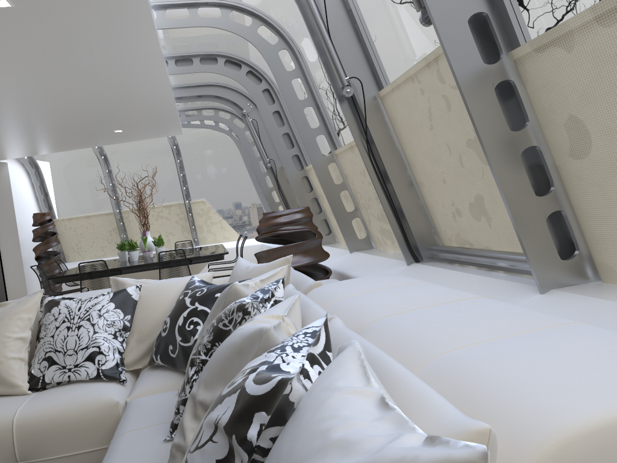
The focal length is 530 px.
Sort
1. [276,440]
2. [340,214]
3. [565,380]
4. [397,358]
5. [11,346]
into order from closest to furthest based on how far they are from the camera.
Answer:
[276,440]
[565,380]
[397,358]
[11,346]
[340,214]

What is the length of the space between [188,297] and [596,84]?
2.03 m

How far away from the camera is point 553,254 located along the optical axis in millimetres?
2271

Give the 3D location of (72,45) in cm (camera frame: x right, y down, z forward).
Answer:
(-207, -163, 469)

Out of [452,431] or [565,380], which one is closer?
[452,431]

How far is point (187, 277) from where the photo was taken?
10.4 ft

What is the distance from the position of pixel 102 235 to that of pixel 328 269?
864 cm

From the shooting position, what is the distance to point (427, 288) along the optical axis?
2004mm

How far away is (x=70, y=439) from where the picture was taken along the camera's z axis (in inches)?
93.6

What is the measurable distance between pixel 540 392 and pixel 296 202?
736 cm

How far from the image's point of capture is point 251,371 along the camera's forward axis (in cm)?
111

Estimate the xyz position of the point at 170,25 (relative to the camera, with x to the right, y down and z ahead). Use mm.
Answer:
(-1272, -1906, 4935)

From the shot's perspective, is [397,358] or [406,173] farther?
[406,173]

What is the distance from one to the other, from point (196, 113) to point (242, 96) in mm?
2165

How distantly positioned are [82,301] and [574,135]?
8.21ft

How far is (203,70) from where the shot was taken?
6497 millimetres

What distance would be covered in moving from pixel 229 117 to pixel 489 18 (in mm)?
8427

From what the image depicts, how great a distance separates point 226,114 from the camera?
9962 millimetres

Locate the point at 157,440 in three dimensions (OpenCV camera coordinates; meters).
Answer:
(-0.52, 0.72, 1.83)

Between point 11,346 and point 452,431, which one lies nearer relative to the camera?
point 452,431

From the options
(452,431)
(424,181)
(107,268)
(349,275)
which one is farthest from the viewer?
(107,268)

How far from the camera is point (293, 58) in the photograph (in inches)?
203

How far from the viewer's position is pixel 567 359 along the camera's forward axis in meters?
1.03
